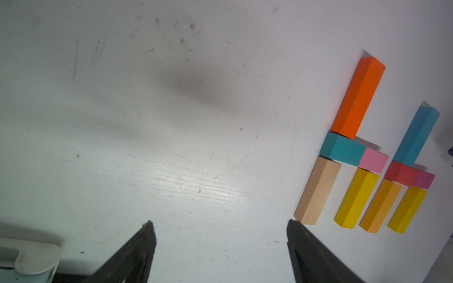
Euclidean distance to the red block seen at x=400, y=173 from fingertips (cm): 32.4
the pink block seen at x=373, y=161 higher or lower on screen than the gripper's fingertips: higher
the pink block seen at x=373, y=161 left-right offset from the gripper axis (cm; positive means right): 21.2
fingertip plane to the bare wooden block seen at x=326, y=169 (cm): 10.1
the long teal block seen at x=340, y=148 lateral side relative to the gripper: right
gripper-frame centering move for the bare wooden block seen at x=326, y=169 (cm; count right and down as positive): [12.9, 3.4]
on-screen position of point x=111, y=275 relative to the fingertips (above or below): below
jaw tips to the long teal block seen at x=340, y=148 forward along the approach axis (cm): 10.9
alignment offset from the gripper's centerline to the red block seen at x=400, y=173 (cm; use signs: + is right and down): [28.3, 7.2]
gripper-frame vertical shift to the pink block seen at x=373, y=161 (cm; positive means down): 3.9
